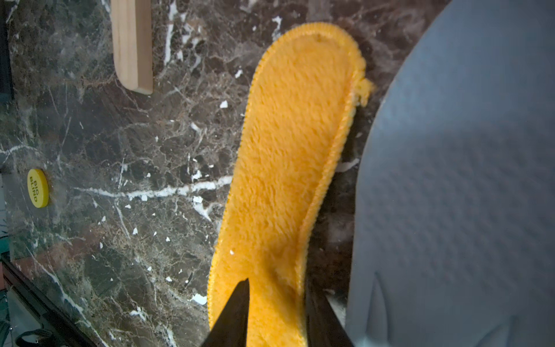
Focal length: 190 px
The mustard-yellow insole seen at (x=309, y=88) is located 4 in from the end effector's fingertips.
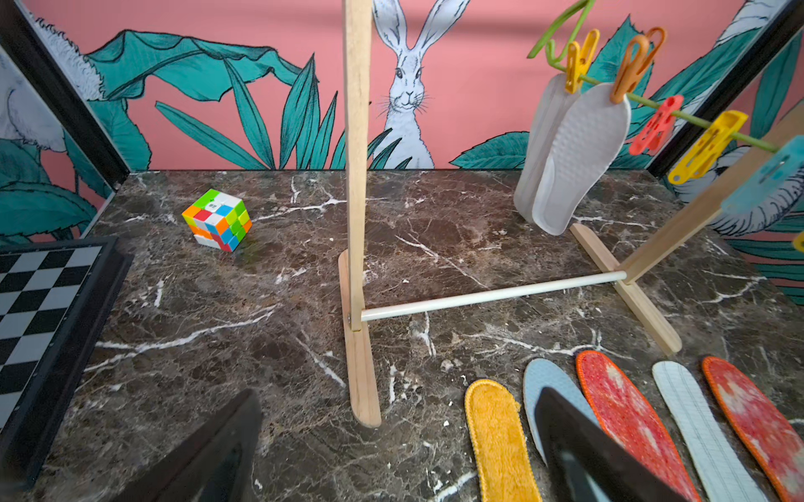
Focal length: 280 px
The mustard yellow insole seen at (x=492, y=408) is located 11 in from the end effector's fingertips.
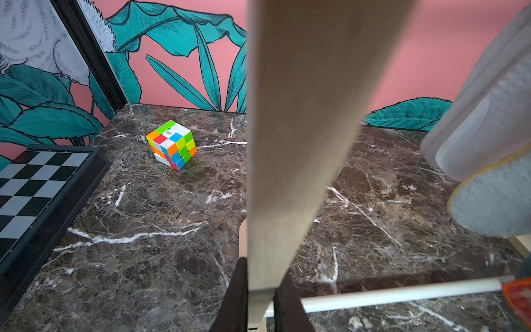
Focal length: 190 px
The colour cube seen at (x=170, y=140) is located 11 in from the end effector's fingertips.
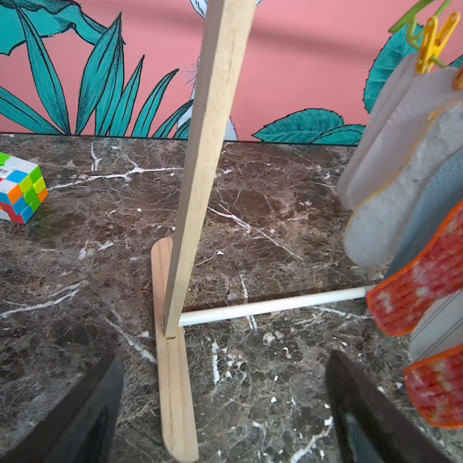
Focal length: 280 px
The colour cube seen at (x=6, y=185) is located 14 in from the end effector's fingertips.
